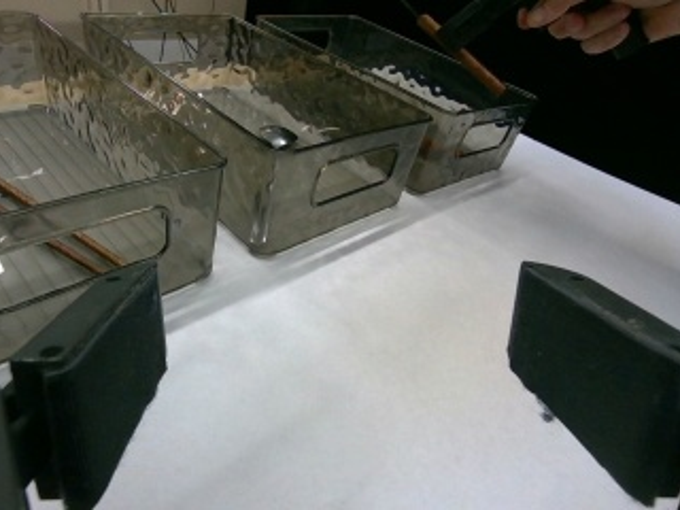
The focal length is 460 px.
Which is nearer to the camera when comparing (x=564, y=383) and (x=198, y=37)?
(x=564, y=383)

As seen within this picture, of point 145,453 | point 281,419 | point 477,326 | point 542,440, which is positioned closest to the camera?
point 145,453

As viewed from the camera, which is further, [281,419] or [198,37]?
[198,37]

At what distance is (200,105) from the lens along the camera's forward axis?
0.910 feet

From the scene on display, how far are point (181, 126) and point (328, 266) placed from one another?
12.5cm

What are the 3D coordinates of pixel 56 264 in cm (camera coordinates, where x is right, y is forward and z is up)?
(-15.7, 24.2, -0.5)

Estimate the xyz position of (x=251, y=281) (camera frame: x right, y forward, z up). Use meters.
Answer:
(-0.053, 0.274, -0.016)

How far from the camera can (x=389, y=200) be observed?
37.1cm

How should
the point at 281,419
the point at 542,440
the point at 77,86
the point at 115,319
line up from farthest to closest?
the point at 77,86, the point at 542,440, the point at 281,419, the point at 115,319

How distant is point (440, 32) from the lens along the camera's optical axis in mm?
408

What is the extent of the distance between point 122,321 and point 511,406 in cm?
22.4

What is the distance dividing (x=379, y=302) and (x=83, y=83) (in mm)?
255

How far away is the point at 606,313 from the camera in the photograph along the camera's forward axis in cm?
8.0

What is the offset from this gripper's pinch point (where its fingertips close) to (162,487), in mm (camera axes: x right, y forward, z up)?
(-68, 58, -82)

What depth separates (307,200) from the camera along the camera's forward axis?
0.944 ft

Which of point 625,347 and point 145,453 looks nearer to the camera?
point 625,347

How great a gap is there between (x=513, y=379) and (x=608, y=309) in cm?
19.9

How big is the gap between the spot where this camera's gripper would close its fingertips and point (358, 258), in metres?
0.205

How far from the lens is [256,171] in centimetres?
26.2

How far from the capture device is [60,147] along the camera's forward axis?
33.4cm

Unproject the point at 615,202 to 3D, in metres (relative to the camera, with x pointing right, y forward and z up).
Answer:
(0.283, 0.500, 0.054)

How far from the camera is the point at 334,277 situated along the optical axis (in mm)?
296

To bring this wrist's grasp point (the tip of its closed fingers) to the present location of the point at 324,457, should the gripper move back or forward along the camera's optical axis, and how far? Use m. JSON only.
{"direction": "forward", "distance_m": 0.085}

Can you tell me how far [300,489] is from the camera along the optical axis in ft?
0.608

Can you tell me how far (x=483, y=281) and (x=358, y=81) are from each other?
7.43 inches

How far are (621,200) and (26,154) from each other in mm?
559

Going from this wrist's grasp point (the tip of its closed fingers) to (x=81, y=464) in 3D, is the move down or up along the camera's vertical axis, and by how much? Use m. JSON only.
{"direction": "down", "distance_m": 0.022}
